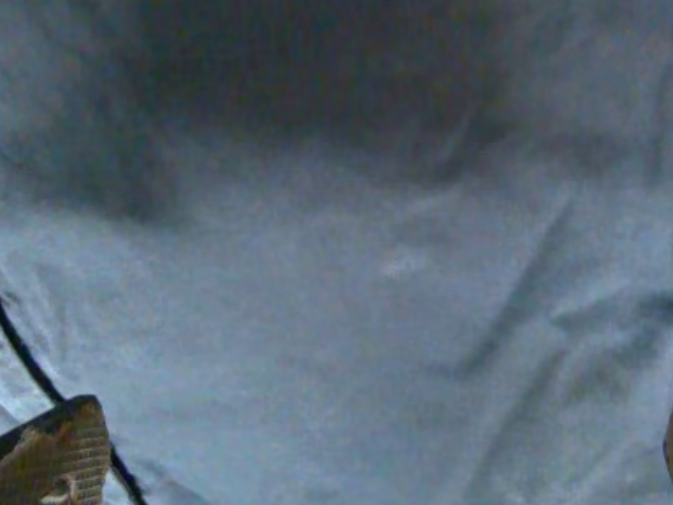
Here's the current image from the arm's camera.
| the navy garment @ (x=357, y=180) depth along approach from the gripper tips | 10.8 cm |
| wrist-cam gripper alignment to the navy garment | left: 0.9 cm, then up: 0.8 cm |
